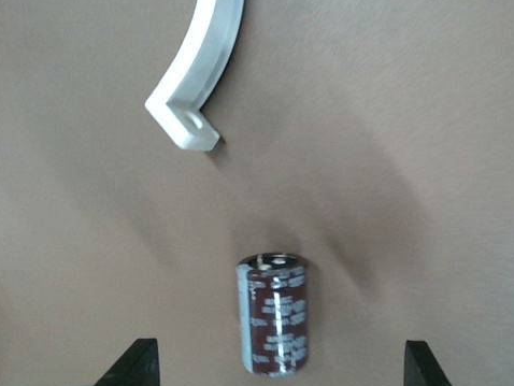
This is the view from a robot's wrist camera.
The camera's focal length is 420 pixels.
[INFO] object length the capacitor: 5.2 centimeters
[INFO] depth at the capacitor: 17.0 centimeters
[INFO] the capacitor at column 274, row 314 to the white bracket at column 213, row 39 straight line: 11.2 centimeters
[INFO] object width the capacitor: 2.8 centimeters
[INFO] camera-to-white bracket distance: 16.3 centimeters
